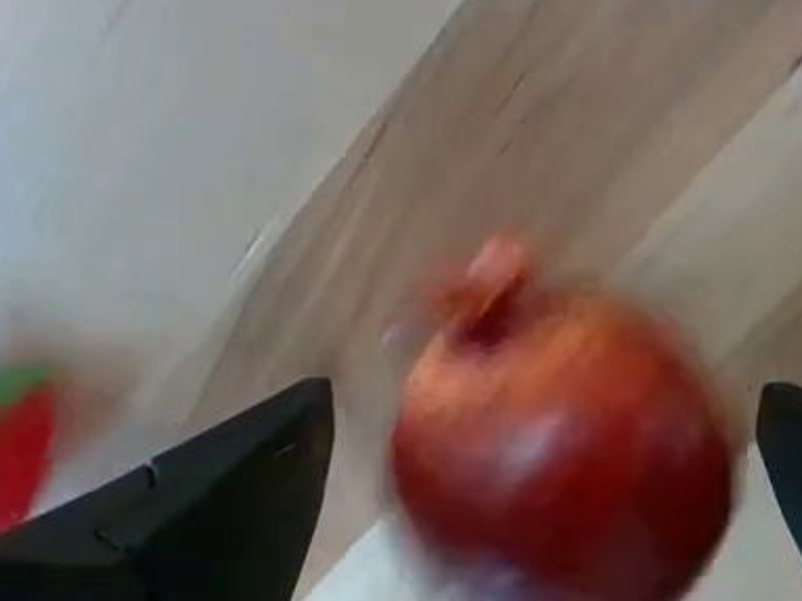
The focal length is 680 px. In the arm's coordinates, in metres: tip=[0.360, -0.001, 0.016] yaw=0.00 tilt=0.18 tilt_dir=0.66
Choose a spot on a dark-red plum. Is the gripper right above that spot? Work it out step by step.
Dark-red plum: at (558, 453)
Where the gripper would land: (546, 422)
Error right in the picture ≈ -0.005 m
Error up in the picture ≈ 0.009 m (as if seen from straight overhead; perspective puts the point's pixel below the landing spot)
Picture right, in the arm's axes = (cos(yaw), sin(yaw)) = (cos(0.00), sin(0.00)) = (1.000, 0.000)
Picture up, in the arm's axes = (-sin(yaw), cos(yaw)) = (0.000, 1.000)
Move = error right · picture right + error up · picture up = -0.005 · (1.000, 0.000) + 0.009 · (0.000, 1.000) = (-0.005, 0.009) m
New position = tip + move = (0.360, -0.001) + (-0.005, 0.009) = (0.355, 0.008) m
Length of the move = √((-0.005)² + 0.009²) = 0.010 m
Lined up (within 0.02 m)? 0.010 < 0.02, so yes
